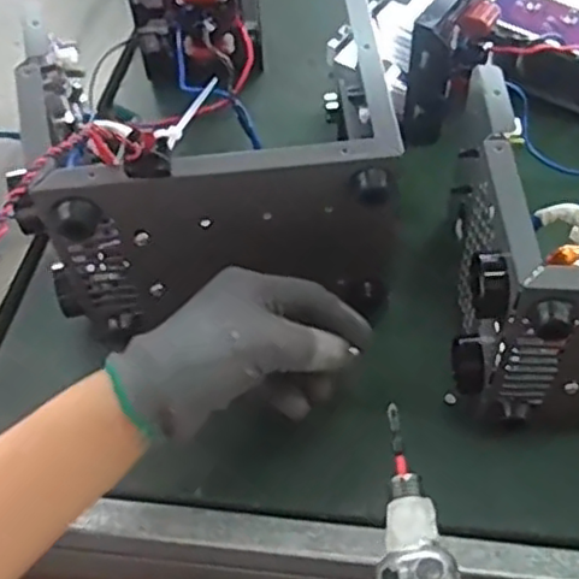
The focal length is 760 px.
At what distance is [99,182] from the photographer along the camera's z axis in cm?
43.2

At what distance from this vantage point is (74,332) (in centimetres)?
55.5

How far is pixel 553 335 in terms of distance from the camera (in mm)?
385

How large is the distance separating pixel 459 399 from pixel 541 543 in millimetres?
105

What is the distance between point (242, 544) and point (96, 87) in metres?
0.464

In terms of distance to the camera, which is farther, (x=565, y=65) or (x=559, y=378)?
(x=565, y=65)

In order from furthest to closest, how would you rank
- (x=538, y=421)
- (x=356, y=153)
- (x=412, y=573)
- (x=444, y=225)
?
(x=444, y=225), (x=538, y=421), (x=356, y=153), (x=412, y=573)

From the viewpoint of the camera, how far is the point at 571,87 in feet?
2.150

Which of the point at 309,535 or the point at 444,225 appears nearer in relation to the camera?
the point at 309,535

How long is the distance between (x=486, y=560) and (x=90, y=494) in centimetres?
22.9

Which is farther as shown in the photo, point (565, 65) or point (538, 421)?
point (565, 65)

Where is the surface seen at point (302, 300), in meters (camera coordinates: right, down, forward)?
(0.008, 0.006, 0.435)

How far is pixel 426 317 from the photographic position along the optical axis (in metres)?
0.558

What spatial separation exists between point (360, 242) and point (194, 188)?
126 millimetres

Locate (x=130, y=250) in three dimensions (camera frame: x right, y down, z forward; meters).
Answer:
(-0.094, -0.023, 0.474)

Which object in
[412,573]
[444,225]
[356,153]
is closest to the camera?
[412,573]

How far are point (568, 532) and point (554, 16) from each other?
17.17 inches

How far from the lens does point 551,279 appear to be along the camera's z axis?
1.238ft

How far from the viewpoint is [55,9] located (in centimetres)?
77.3

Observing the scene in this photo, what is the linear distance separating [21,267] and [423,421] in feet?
1.053

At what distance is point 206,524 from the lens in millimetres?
471

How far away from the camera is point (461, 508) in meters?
0.464

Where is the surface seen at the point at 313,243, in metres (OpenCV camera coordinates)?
(0.016, -0.029, 0.494)
